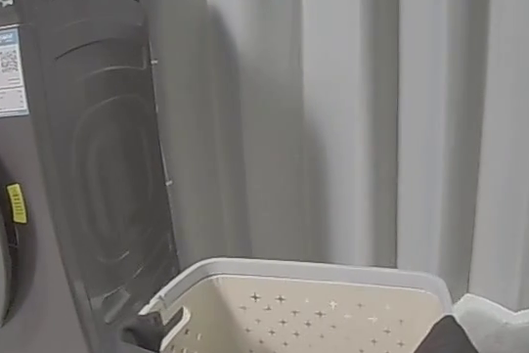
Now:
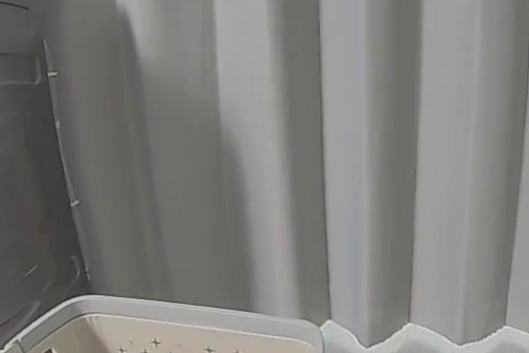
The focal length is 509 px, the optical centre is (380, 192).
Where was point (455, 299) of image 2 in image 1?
[513, 272]
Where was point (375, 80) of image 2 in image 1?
[453, 74]
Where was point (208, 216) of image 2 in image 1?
[290, 197]
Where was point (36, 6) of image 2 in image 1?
out of view
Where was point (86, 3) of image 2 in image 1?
out of view
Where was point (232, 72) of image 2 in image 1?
[318, 65]
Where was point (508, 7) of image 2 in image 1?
out of view
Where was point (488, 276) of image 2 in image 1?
out of view
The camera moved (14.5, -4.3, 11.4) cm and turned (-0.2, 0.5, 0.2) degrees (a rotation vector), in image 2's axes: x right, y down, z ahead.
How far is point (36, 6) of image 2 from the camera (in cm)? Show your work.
Same point in image 1: out of view, so can't triangulate
Depth ≈ 76.0 cm
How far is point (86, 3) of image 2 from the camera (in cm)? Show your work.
Same point in image 1: out of view, so can't triangulate
Depth ≈ 88.5 cm
